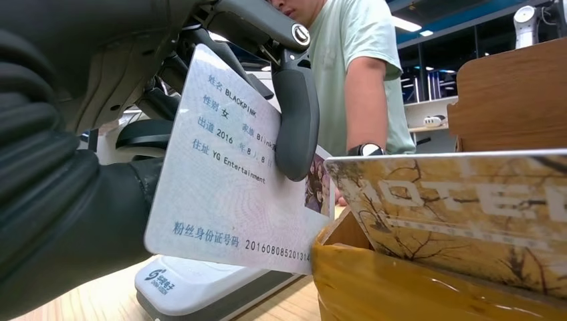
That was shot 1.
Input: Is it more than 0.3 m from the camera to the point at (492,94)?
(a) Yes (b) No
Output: (b) No
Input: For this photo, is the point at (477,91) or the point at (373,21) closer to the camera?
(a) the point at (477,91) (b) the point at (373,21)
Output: (a) the point at (477,91)
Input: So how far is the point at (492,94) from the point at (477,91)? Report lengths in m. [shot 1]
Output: 0.008 m
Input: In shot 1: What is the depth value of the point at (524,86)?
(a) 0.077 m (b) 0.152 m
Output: (b) 0.152 m
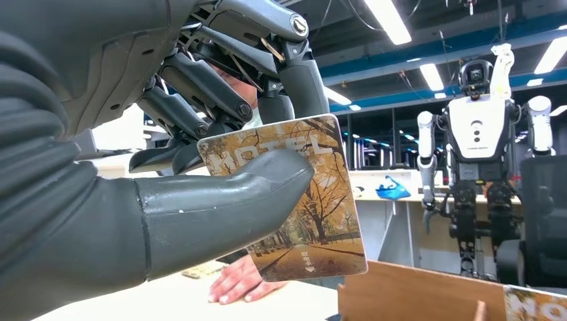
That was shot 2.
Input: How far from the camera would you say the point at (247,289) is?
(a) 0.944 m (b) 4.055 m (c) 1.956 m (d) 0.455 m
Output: (d) 0.455 m
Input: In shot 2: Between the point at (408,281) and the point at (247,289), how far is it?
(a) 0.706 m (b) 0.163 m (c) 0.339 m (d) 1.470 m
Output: (c) 0.339 m
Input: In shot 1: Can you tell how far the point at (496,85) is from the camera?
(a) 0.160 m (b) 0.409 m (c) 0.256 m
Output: (a) 0.160 m
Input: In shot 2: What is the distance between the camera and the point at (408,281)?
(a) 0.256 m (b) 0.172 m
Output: (b) 0.172 m
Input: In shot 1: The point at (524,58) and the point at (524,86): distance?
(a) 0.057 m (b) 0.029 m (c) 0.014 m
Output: (c) 0.014 m
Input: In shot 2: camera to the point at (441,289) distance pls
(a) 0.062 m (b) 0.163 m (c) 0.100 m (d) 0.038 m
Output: (b) 0.163 m
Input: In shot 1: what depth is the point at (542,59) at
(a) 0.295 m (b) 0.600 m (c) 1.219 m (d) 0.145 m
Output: (d) 0.145 m
